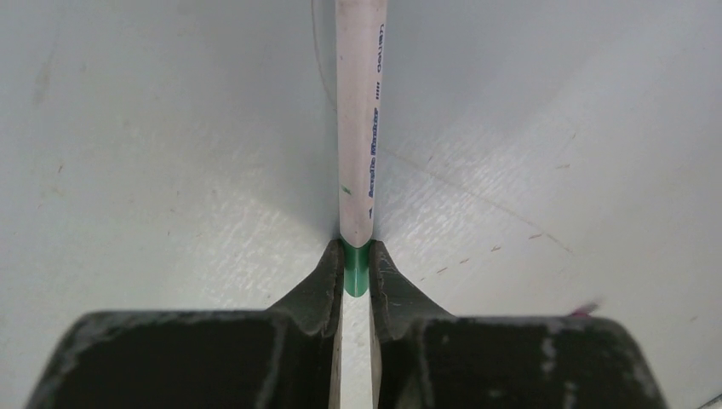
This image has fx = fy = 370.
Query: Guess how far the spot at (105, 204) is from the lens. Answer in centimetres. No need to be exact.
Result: 12 centimetres.
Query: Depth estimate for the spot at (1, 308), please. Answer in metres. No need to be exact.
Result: Approximately 0.14 metres.
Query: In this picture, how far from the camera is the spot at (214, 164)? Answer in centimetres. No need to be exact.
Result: Its depth is about 12 centimetres.
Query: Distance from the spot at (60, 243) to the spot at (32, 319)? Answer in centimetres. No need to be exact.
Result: About 5 centimetres apart.
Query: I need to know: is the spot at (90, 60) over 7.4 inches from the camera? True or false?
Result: False.
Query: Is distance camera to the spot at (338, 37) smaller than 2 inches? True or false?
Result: False.
